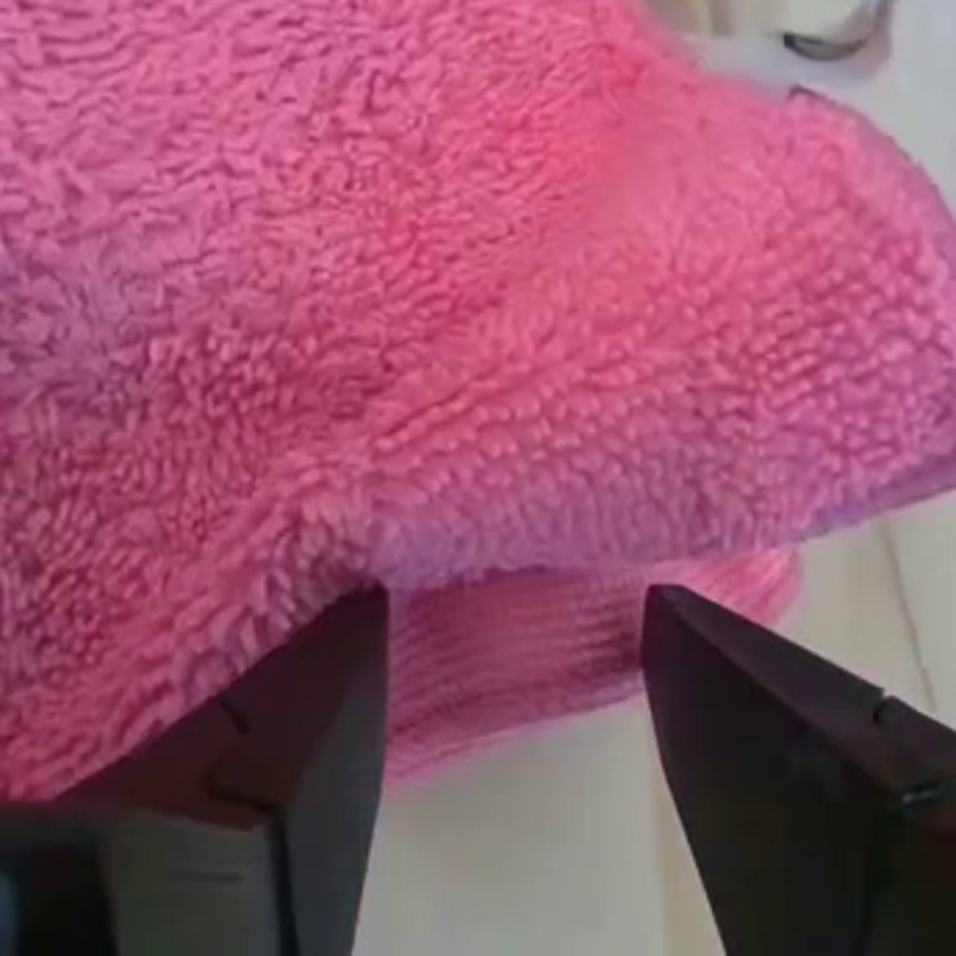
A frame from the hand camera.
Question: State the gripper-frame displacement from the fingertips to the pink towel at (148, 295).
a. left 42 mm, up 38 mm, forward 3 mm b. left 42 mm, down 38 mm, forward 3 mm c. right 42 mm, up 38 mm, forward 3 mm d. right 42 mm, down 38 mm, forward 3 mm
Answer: a

